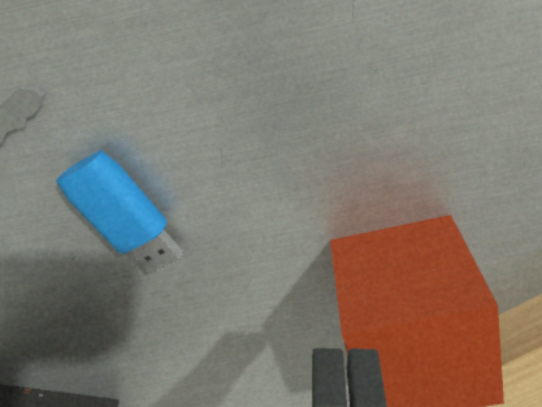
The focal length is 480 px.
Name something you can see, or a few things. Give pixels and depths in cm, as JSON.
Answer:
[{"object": "plug", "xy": [120, 211], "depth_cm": 14.5}, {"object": "cube", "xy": [421, 316], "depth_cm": 12.4}]

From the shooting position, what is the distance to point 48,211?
0.518ft

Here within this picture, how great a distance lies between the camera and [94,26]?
0.411ft

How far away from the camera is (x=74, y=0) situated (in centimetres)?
12.2

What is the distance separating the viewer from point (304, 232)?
6.27 inches

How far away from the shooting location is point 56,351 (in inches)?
7.61

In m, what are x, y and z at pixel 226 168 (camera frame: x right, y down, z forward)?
(-0.013, -0.011, 0.147)

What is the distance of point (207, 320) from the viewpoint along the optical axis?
0.598 ft

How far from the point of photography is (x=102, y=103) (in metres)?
0.14

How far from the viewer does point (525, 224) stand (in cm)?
15.5

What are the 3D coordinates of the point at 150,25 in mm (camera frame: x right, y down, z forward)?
(-31, -47, 125)
